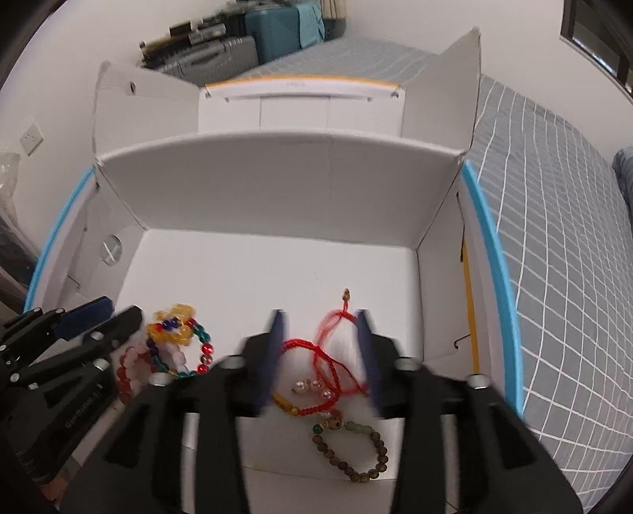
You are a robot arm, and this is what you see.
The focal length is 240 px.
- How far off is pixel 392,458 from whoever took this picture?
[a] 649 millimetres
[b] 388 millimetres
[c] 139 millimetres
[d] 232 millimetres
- c
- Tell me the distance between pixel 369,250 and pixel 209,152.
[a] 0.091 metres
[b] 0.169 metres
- b
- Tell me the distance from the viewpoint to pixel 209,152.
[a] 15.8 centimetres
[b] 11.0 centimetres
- a
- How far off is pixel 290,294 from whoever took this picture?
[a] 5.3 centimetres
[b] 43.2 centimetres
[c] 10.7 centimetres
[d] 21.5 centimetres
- d
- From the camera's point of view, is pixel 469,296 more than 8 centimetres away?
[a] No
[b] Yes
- b
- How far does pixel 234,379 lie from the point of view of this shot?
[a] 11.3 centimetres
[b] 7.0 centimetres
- b
